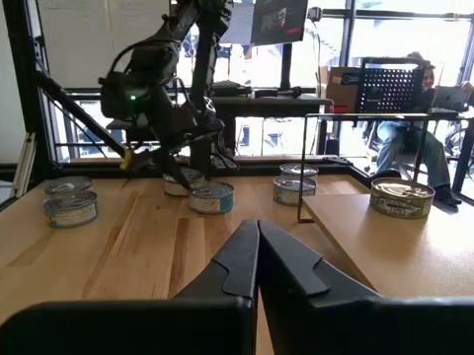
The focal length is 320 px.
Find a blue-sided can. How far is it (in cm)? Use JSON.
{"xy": [211, 195], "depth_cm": 57.6}
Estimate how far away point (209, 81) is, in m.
0.701
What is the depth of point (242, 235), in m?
0.091
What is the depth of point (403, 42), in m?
3.441
